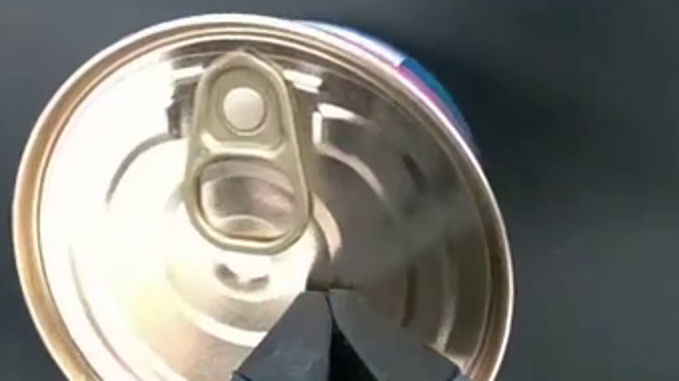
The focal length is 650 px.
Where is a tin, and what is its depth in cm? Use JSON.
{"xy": [250, 168], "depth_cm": 11.0}
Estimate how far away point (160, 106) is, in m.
0.112
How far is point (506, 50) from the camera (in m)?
0.124
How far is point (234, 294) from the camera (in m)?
0.117
